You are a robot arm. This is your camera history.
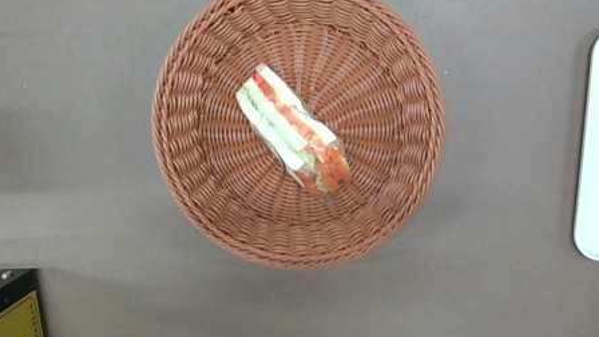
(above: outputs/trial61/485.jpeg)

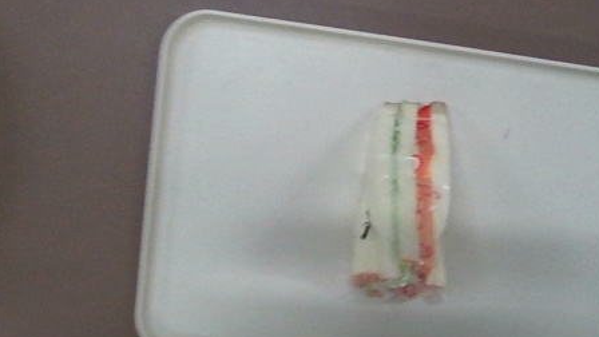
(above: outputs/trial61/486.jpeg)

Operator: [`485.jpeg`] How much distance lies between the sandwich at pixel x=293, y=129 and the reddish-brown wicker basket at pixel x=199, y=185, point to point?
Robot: about 14.8 cm
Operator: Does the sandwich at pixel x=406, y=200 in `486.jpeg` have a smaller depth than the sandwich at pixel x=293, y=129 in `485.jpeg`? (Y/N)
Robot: Y
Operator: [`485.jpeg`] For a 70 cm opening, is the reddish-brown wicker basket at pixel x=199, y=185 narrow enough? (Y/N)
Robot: Y
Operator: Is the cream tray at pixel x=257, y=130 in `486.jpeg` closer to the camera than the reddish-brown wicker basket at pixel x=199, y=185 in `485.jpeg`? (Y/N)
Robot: Y
